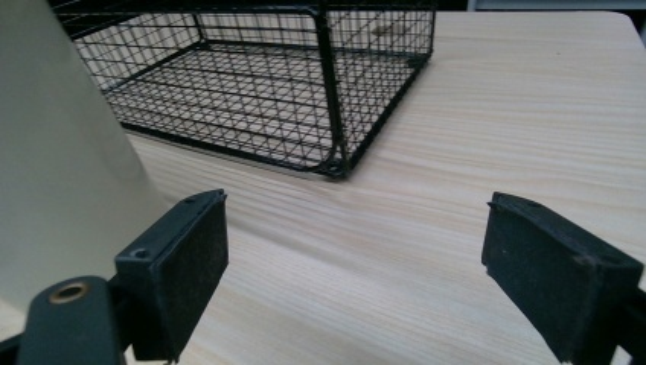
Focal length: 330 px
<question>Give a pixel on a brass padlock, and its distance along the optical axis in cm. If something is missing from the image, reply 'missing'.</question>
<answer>missing</answer>
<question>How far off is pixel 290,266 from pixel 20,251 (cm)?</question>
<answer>approximately 11 cm</answer>
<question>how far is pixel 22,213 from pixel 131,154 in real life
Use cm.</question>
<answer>approximately 5 cm</answer>
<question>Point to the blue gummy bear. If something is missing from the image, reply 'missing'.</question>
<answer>missing</answer>
